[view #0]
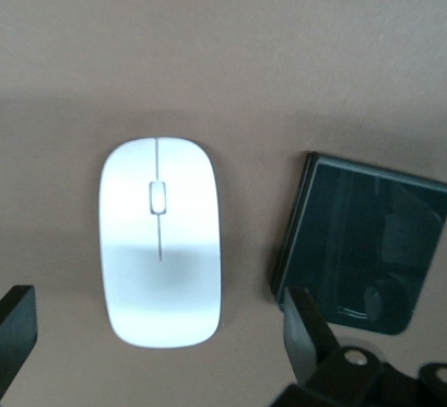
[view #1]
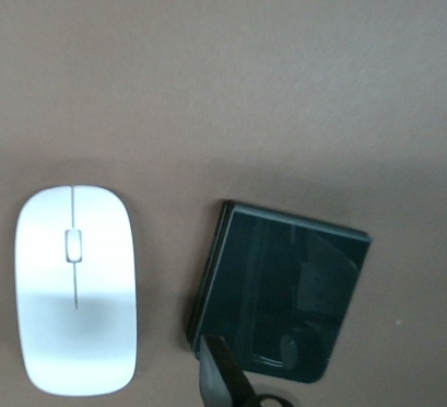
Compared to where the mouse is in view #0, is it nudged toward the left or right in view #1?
left
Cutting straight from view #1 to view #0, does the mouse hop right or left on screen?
right
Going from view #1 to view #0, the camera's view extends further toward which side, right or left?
left
